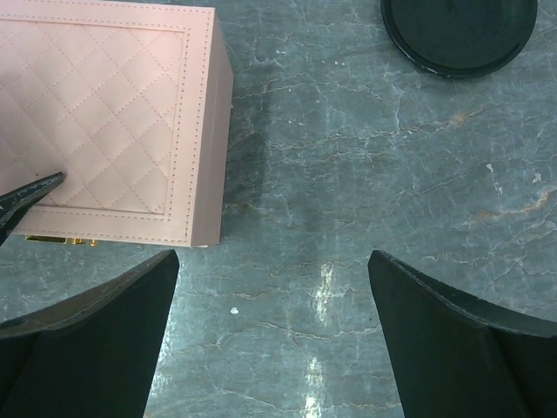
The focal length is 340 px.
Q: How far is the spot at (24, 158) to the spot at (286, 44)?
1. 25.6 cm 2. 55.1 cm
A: 1. 25.6 cm
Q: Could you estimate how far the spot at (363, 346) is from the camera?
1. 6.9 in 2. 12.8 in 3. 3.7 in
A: 2. 12.8 in
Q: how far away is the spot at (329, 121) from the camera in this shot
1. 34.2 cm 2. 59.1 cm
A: 1. 34.2 cm
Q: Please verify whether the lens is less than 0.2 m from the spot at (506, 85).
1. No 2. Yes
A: 1. No
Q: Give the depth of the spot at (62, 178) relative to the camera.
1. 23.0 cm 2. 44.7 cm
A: 1. 23.0 cm
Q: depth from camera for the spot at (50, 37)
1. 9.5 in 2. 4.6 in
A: 1. 9.5 in
